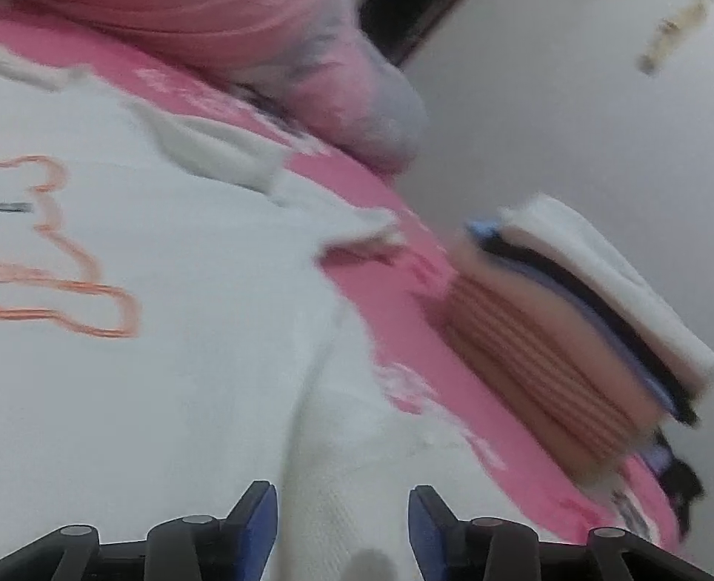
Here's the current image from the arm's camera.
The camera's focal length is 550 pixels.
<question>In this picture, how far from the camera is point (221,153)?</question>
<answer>about 46.2 centimeters</answer>
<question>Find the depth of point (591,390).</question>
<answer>about 50.4 centimeters</answer>
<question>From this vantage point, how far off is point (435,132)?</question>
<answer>about 193.1 centimeters</answer>
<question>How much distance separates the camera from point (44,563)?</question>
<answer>about 7.4 centimeters</answer>
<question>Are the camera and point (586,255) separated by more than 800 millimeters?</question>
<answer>no</answer>
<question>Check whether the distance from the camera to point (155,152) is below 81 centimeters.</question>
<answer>yes</answer>
